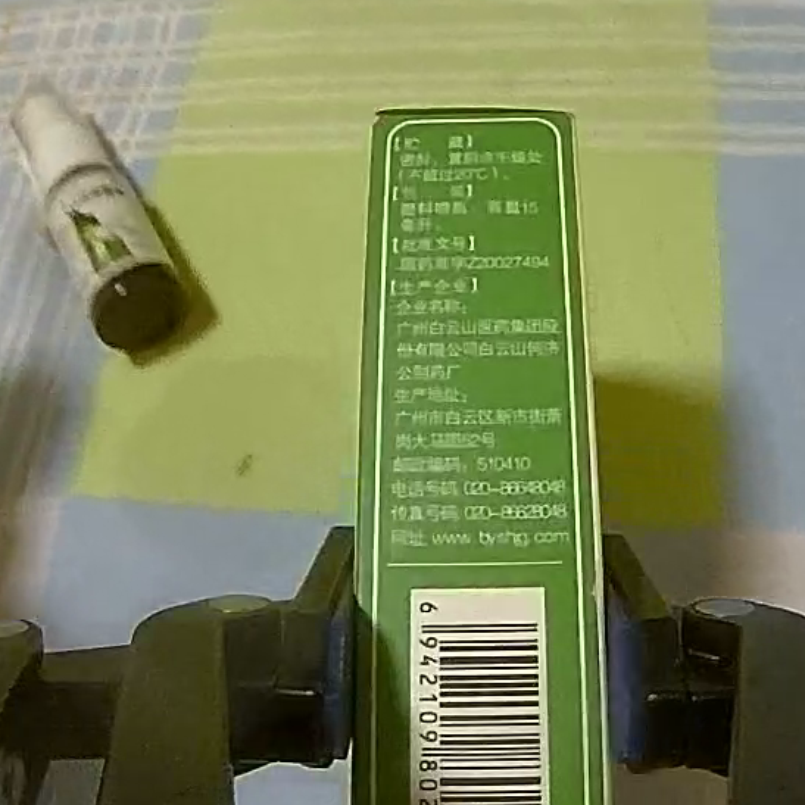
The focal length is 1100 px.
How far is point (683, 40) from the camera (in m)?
0.288
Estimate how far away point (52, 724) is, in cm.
8.2
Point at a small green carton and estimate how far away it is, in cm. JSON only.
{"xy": [483, 735], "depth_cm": 10.9}
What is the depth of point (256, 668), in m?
0.096
